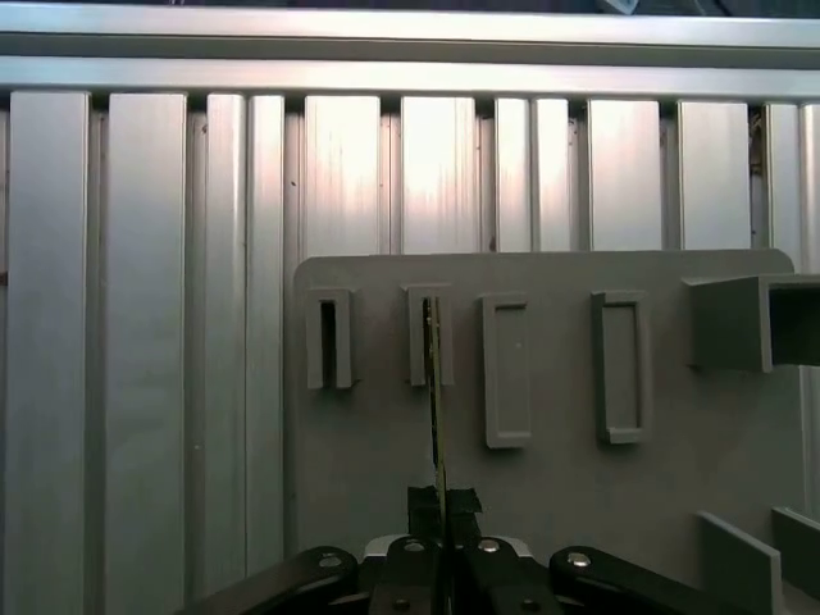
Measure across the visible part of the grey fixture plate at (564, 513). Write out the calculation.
Real size: about 21.2 cm
Opposite edges: (285, 422), (799, 416)
Apparent size = sqrt((799 - 285)^2 + (422 - 416)^2) = 514 px
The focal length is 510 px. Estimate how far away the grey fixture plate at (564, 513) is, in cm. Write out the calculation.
Depth = focal length * real size / apparent size = 510 * 21.2 / 514 = 21.0 cm
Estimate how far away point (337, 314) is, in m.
0.180
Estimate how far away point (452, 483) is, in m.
0.199
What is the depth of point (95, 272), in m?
0.207
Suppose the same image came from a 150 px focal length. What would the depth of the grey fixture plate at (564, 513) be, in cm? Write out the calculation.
Depth = focal length * real size / apparent size = 150 * 21.2 / 514 = 6.2 cm
